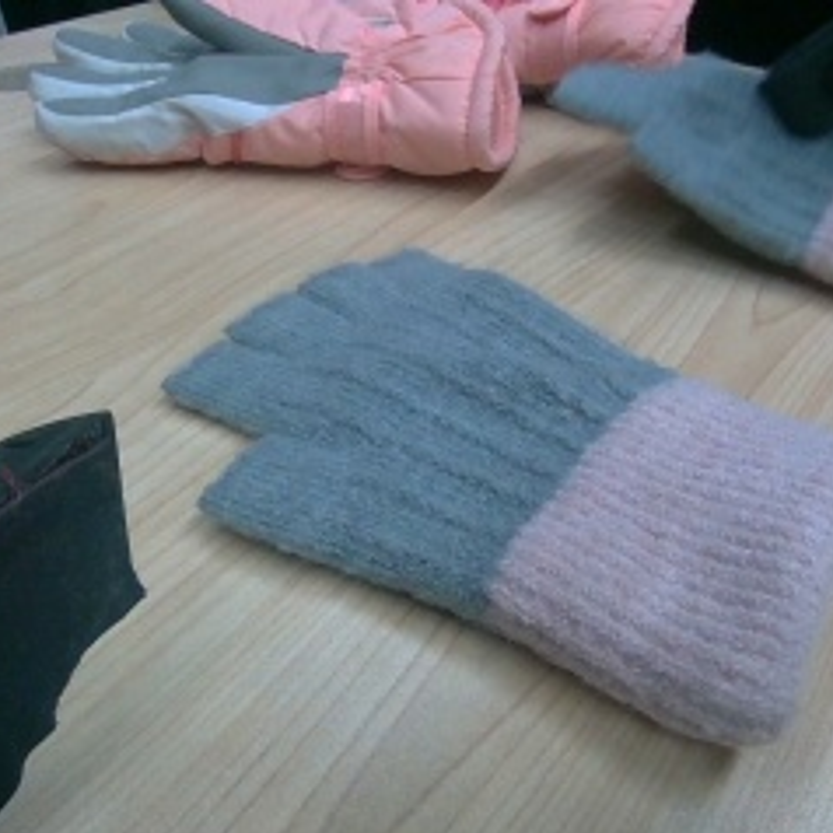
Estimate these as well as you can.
**Name the side of the knit glove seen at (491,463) where the pale pink ribbed cuff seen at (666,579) is, left or right.**
Right

**In a horizontally flipped copy of this image, which side of the pale pink ribbed cuff would the knit glove be on, right or left?**
Right

